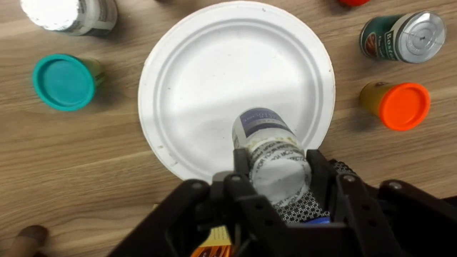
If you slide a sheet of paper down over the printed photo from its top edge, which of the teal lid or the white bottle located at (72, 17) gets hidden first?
The white bottle.
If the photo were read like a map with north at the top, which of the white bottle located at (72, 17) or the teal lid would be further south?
The teal lid.
